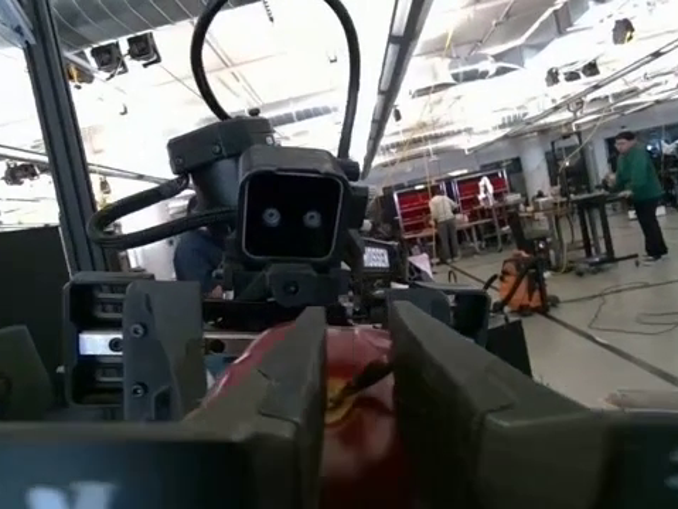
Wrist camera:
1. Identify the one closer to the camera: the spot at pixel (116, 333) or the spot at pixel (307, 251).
spot at pixel (116, 333)
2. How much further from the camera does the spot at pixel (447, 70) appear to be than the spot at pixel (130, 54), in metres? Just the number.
2.306
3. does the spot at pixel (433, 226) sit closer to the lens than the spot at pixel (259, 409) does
no
